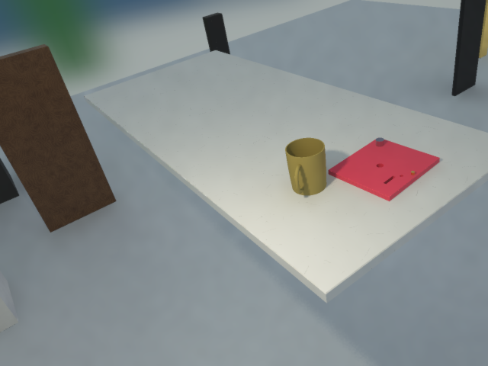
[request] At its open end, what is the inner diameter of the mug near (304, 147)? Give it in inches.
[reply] about 3.7 inches
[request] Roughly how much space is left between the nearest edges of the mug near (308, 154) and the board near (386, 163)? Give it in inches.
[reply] about 0.9 inches
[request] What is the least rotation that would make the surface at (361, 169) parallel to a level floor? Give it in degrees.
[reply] about 0°
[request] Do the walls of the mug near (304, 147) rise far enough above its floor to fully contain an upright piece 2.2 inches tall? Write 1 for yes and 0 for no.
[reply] 1
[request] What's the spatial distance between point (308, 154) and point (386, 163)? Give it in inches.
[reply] about 8.3 inches
